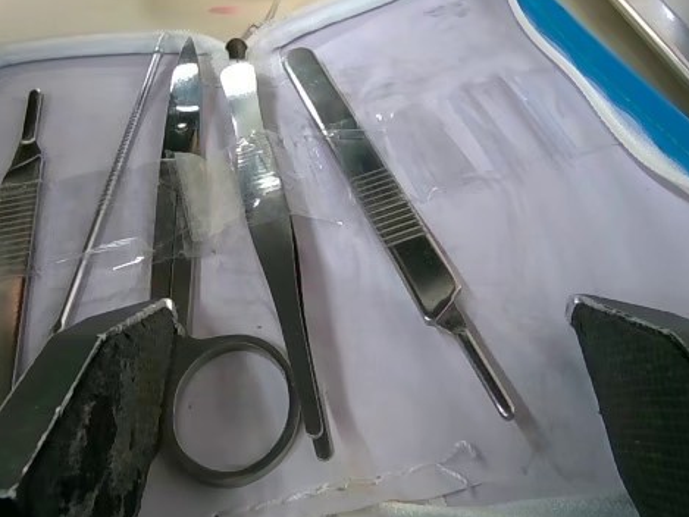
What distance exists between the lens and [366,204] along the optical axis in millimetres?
127

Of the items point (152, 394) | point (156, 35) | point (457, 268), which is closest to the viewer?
point (152, 394)

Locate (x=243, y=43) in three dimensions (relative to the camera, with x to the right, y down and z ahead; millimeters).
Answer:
(-30, -64, 174)

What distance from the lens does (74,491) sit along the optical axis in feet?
0.195

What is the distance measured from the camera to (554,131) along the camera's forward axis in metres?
0.138

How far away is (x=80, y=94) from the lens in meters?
0.155

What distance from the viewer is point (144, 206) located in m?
0.128

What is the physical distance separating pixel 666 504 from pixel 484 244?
0.059 meters

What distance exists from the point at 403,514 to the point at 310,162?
79mm

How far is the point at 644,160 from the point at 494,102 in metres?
0.038

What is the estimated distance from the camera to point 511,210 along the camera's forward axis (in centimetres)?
12.4

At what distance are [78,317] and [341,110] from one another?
0.081m

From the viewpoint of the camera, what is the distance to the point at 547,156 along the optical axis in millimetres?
133

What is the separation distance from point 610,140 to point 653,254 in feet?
0.114

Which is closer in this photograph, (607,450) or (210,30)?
(607,450)

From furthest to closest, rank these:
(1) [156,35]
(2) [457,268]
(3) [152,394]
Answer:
(1) [156,35]
(2) [457,268]
(3) [152,394]

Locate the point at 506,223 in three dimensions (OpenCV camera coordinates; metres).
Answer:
(0.033, -0.007, 0.121)

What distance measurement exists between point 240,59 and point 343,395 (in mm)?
111

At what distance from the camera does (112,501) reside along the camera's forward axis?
6.8 centimetres

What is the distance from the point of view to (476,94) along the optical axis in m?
0.151

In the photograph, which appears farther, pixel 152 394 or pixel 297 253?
pixel 297 253

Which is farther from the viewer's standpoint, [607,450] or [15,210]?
[15,210]

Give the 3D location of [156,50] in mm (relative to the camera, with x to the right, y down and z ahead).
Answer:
(-56, -62, 173)
